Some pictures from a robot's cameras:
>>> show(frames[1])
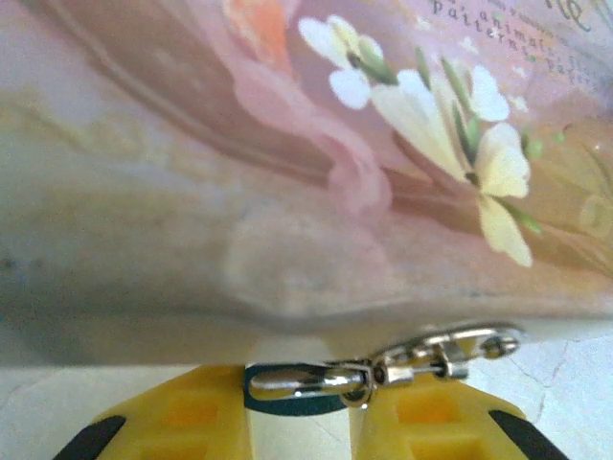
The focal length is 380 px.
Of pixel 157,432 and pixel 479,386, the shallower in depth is pixel 157,432.
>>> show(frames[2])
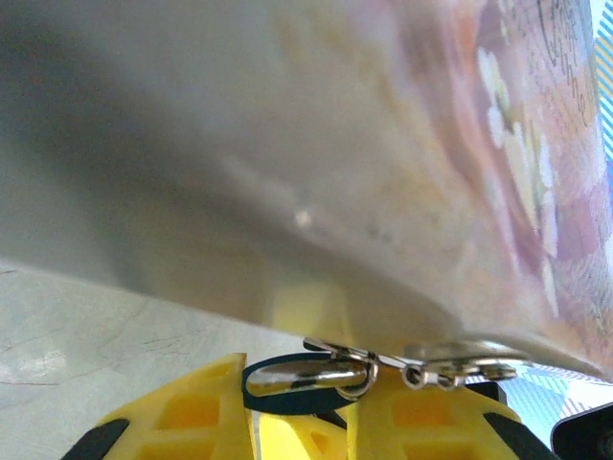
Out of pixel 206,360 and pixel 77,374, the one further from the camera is pixel 206,360.
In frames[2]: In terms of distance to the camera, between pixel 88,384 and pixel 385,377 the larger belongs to pixel 88,384.
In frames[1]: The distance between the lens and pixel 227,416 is 0.063 metres.
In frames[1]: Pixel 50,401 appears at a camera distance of 0.085 metres.
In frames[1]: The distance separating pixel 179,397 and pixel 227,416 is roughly 0.012 metres.
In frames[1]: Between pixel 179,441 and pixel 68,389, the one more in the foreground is pixel 179,441.
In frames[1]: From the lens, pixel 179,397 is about 0.070 metres away.
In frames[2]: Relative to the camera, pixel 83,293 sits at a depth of 0.149 metres.
